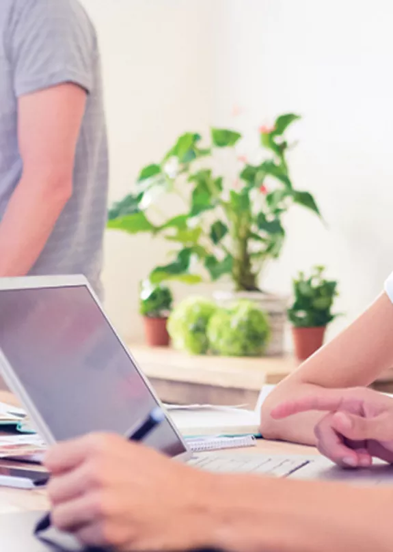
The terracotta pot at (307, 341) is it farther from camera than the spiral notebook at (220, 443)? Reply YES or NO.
YES.
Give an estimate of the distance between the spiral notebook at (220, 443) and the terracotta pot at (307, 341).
Looks like 4.2 feet.
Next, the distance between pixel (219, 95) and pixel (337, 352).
Just about 6.2 feet.
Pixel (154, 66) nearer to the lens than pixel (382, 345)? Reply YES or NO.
NO.
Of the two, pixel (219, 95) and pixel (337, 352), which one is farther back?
Pixel (219, 95), I'd say.
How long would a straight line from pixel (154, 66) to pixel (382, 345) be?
Approximately 6.3 feet.
